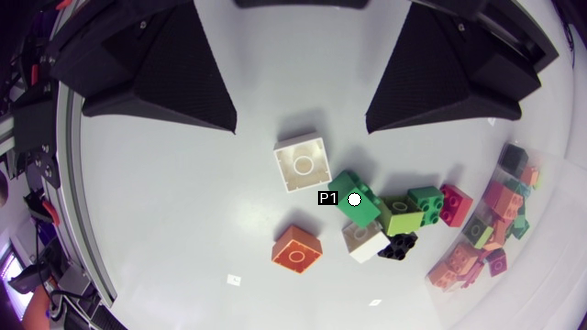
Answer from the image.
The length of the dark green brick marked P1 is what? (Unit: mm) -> 43
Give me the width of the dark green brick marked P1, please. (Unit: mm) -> 26
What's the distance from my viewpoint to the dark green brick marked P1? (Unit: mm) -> 136
